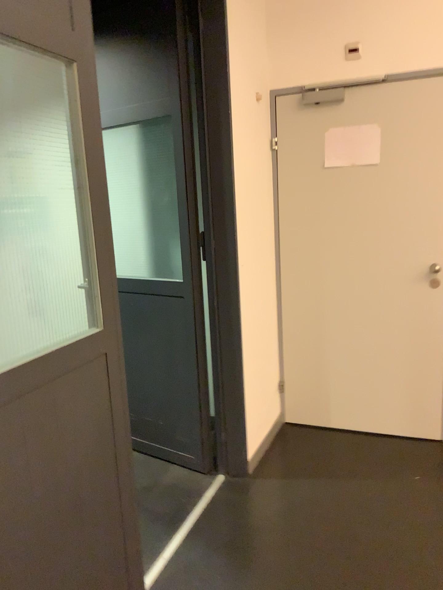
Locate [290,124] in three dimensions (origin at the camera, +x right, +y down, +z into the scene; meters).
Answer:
(0.39, -0.97, 2.83)

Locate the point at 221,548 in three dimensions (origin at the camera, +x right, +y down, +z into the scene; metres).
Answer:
(0.00, 1.05, 2.03)

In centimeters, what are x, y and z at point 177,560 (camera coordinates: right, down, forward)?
(-18, 107, 198)

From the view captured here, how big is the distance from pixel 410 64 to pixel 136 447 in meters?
2.55

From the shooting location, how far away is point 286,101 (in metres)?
2.81

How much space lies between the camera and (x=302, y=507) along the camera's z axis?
90.1 inches

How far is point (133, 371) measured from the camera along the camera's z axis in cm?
280

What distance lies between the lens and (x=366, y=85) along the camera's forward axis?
2639 mm

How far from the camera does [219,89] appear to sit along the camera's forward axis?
89.6 inches

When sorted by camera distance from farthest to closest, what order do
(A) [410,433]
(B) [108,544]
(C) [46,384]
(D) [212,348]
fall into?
(A) [410,433] → (D) [212,348] → (B) [108,544] → (C) [46,384]

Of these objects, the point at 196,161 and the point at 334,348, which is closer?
the point at 196,161

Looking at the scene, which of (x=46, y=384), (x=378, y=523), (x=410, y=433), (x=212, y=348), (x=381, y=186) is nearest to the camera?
(x=46, y=384)

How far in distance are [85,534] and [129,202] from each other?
1668mm

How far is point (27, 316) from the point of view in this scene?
1.30 meters

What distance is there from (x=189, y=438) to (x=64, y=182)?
167 centimetres

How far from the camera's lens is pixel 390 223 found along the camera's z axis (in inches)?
108

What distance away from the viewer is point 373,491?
2391 millimetres

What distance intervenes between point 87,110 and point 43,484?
3.57ft

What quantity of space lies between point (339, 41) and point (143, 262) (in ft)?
5.24

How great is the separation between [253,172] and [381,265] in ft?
2.91

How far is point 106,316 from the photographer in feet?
5.29

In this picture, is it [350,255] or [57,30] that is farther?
[350,255]
